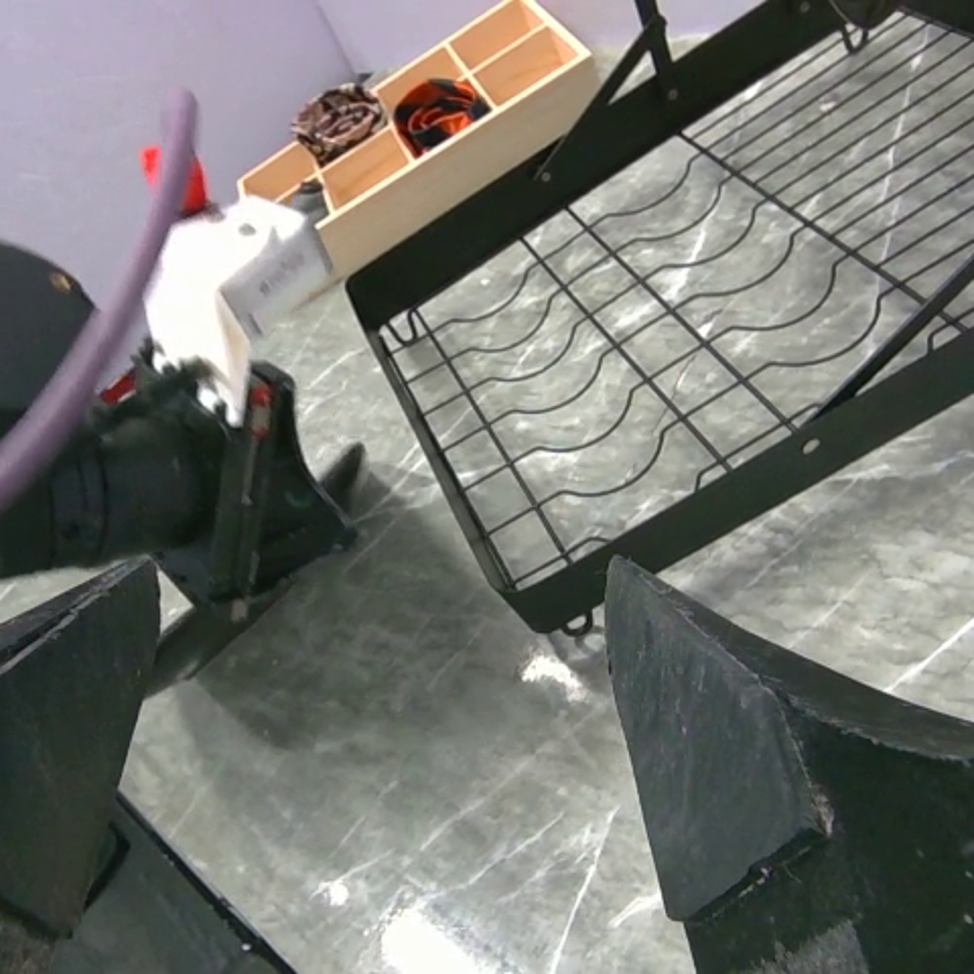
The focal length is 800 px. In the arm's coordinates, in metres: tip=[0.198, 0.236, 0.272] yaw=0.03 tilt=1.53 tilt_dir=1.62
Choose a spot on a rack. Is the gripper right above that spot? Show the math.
Rack: at (766, 262)
Spot straight below the gripper: (701, 859)
Error right in the image ≈ 0.110 m
Error up in the image ≈ 0.316 m
Image right, in the arm's axes = (cos(yaw), sin(yaw)) = (cos(0.03), sin(0.03)) = (1.000, 0.030)
Image up, in the arm's axes = (-sin(yaw), cos(yaw)) = (-0.030, 1.000)
Move = error right × image right + error up × image up = 0.110 × (1.000, 0.030) + 0.316 × (-0.030, 1.000) = (0.101, 0.319) m
Target = tip + move = (0.198, 0.236) + (0.101, 0.319) = (0.299, 0.555) m
Length of the move = √(0.101² + 0.319²) = 0.335 m
Lined up (within 0.02 m)? 0.335 ≥ 0.02, so no
